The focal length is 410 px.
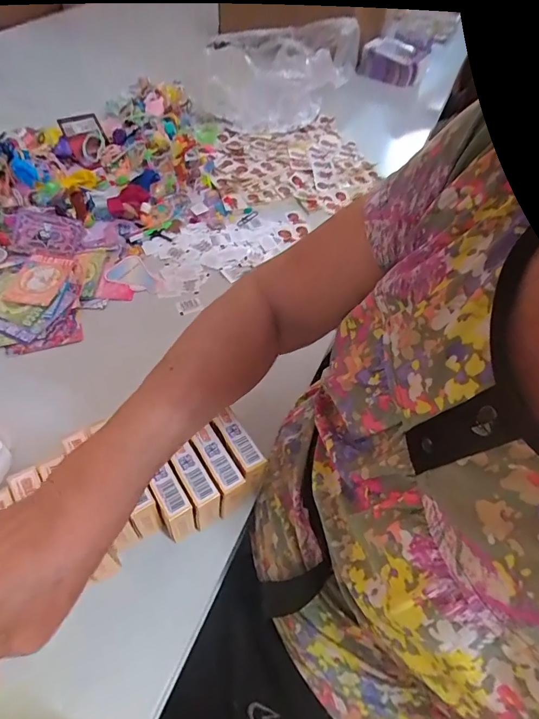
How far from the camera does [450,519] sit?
8.07 inches

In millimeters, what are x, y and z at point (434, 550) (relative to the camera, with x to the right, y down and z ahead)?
(84, 97, 209)

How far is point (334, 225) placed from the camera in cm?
31.1

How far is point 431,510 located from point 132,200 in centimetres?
58.6

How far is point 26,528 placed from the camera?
0.690 ft

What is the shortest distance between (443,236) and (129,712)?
0.405 meters

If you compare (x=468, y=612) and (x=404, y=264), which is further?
(x=404, y=264)

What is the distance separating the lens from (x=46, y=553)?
20.6 centimetres

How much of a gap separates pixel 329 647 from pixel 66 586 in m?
0.203

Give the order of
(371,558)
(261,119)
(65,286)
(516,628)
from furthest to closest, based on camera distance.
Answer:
(261,119), (65,286), (371,558), (516,628)

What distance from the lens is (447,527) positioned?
0.206 m

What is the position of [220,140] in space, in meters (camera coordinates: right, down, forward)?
(-0.092, -0.416, 0.778)

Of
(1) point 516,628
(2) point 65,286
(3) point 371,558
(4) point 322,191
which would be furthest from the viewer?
(4) point 322,191

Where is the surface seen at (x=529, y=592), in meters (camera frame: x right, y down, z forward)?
(0.107, 0.096, 0.169)

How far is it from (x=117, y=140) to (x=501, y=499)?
85.6cm

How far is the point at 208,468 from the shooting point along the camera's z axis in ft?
1.120

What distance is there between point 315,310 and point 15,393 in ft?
1.142

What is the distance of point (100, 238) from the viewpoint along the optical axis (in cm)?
58.7

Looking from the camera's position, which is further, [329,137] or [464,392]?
[329,137]

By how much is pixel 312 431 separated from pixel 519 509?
19.8 centimetres

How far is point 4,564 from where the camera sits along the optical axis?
0.645 feet

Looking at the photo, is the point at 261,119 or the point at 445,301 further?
the point at 261,119

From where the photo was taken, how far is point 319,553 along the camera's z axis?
0.311m
